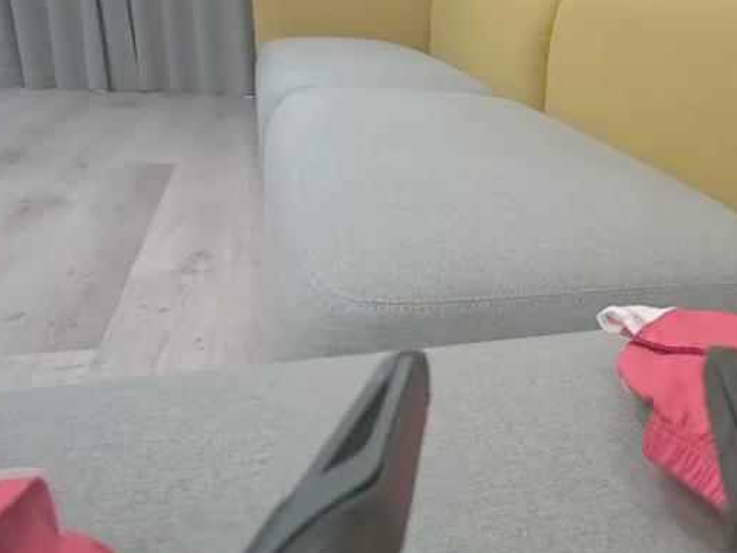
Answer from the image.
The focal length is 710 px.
Camera-to-point [554, 19] range? Answer: I'd say 1.556 m.
Camera-to-point [644, 85] range? Answer: I'd say 1.141 m.
Camera-to-point [317, 235] range? Answer: I'd say 0.715 m.
Camera-to-point [314, 352] range? Answer: I'd say 0.611 m.
Camera-to-point [23, 208] range? Answer: I'd say 1.888 m.
